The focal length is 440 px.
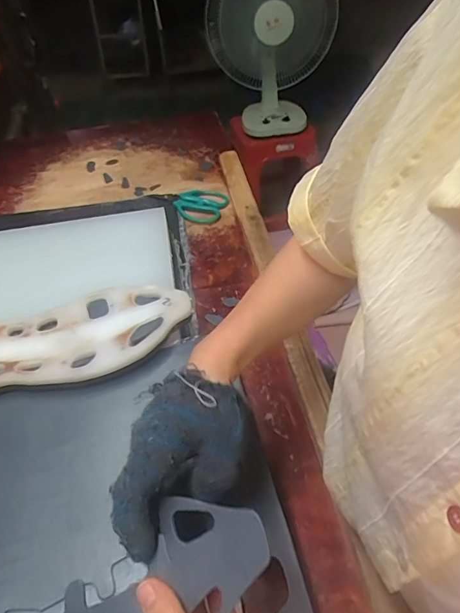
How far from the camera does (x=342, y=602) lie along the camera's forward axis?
0.378 meters

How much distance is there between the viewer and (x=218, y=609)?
0.267 metres

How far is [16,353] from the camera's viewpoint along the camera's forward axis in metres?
0.466

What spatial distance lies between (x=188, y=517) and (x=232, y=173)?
1.987 ft

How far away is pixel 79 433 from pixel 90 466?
0.114 feet

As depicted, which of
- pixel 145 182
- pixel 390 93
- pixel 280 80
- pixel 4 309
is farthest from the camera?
pixel 280 80

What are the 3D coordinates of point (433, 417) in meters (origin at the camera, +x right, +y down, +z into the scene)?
(0.097, 0.053, 0.212)

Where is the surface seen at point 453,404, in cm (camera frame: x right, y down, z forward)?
(10.3, 4.5, 20.5)

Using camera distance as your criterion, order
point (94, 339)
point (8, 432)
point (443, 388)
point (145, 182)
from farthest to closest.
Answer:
point (145, 182) > point (94, 339) > point (8, 432) > point (443, 388)

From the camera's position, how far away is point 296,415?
48.5 cm

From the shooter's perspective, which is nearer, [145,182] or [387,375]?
[387,375]

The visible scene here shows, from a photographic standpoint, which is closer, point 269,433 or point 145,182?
point 269,433

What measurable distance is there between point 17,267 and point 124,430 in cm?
39.3

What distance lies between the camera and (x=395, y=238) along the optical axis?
22.3 cm

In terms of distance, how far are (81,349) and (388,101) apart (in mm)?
368

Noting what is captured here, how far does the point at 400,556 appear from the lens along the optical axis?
0.275m

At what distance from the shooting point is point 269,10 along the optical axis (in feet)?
4.079

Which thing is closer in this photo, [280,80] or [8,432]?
[8,432]

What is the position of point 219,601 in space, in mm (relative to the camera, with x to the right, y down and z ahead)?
(-6, 174, 269)

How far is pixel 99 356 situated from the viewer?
0.456 metres

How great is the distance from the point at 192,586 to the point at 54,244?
1.785 ft

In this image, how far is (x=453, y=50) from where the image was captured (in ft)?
0.646

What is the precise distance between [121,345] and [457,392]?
0.339 metres
